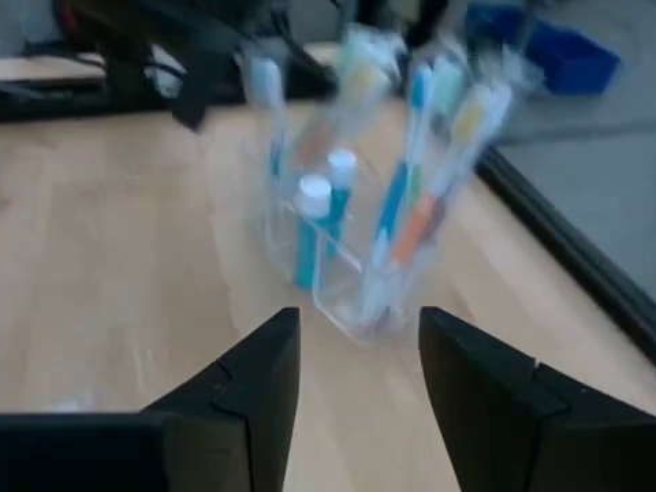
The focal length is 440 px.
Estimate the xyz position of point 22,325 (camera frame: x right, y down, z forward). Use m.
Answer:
(-0.222, 0.058, 0.311)

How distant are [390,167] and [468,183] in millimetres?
88

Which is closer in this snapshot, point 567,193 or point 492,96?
point 492,96

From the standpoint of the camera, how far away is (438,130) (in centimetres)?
29.8

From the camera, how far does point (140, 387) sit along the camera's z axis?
0.288 metres

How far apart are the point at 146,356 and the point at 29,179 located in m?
0.254

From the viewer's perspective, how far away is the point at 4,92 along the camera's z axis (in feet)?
1.572

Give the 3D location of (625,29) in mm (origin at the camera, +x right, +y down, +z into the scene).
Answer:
(2526, -1843, 3801)

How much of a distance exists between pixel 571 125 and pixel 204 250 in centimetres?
264.6

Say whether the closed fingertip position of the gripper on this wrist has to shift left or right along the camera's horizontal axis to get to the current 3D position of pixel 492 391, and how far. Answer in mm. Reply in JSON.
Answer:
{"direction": "right", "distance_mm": 19}

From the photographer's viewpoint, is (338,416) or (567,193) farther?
(567,193)

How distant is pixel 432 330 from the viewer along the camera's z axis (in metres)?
0.095

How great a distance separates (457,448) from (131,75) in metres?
0.551

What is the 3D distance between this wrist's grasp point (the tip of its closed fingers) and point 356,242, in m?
0.301

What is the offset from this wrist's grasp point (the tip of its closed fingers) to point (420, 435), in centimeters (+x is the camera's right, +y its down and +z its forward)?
(5.2, 10.3, 17.6)

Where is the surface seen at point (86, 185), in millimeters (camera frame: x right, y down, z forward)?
(-241, -61, 432)

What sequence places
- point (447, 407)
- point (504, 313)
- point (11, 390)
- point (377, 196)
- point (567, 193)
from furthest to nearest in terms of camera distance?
1. point (567, 193)
2. point (377, 196)
3. point (504, 313)
4. point (11, 390)
5. point (447, 407)

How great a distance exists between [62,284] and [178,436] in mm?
364

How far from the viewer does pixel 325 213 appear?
0.310m

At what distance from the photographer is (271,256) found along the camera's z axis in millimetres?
386

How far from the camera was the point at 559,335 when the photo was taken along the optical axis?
0.353 m

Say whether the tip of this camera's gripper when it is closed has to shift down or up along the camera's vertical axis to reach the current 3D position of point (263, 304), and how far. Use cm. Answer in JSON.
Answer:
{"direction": "down", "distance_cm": 2.7}

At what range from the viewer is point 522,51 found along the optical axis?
276.1 cm

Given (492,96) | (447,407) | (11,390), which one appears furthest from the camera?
(11,390)

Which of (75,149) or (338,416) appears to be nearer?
(338,416)

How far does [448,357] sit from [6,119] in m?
0.589

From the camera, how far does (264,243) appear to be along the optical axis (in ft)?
1.300
